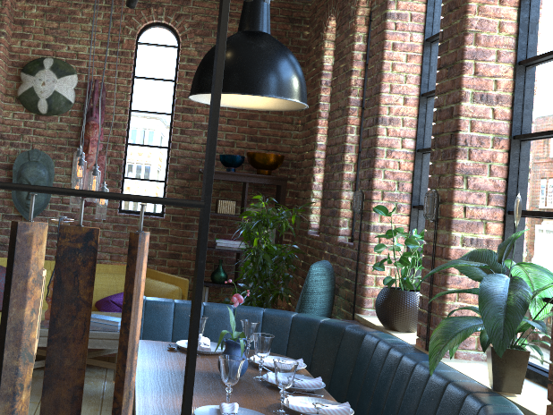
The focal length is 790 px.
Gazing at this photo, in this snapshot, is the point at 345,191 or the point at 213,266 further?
the point at 213,266

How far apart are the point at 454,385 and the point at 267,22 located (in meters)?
1.64

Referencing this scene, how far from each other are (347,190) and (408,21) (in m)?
1.29

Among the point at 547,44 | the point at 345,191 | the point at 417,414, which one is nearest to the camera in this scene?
the point at 417,414

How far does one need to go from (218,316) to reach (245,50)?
6.02ft

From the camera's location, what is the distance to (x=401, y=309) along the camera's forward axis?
4.35 meters

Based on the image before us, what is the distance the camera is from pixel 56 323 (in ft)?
3.67

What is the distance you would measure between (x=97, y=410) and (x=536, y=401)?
2.97 m

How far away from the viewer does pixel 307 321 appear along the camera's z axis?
4535 millimetres

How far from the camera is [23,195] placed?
6.71 meters

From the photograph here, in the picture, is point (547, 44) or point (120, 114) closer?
point (547, 44)

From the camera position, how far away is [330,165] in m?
5.99

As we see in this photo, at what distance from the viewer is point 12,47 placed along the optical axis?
6744 mm

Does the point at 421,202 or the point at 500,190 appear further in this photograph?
the point at 421,202

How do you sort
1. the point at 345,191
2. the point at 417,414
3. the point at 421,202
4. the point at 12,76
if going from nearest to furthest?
the point at 417,414 < the point at 421,202 < the point at 345,191 < the point at 12,76

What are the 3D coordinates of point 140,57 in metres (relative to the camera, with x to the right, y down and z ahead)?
(-1.24, -1.37, 7.08)

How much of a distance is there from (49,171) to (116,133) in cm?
68

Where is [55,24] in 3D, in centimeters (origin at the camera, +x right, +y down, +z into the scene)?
(-197, -164, 681)

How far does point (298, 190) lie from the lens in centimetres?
707

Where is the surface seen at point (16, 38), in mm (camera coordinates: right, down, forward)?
(-2320, -1514, 6751)

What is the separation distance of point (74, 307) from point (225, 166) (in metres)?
5.73

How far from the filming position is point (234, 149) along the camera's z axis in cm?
713

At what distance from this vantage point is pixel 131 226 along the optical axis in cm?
697
